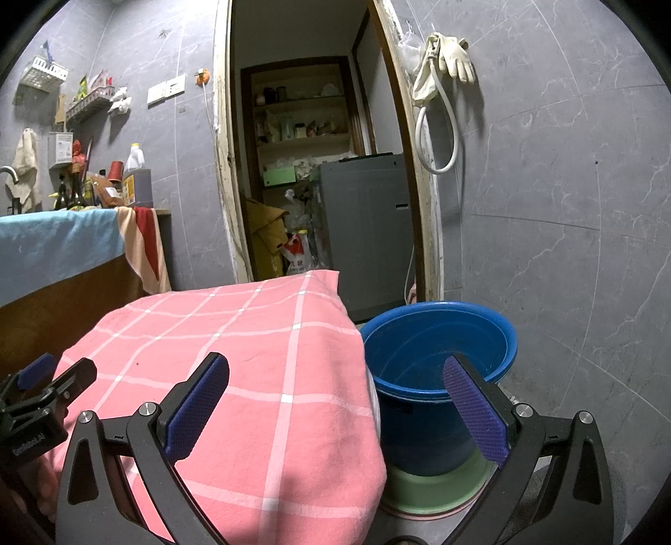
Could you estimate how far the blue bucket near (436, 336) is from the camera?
496 mm
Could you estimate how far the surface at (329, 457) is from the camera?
153 mm
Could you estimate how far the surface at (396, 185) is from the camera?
1229 mm
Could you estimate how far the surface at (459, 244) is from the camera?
917 mm
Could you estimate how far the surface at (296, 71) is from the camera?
1743 mm
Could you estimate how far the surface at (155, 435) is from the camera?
52 mm
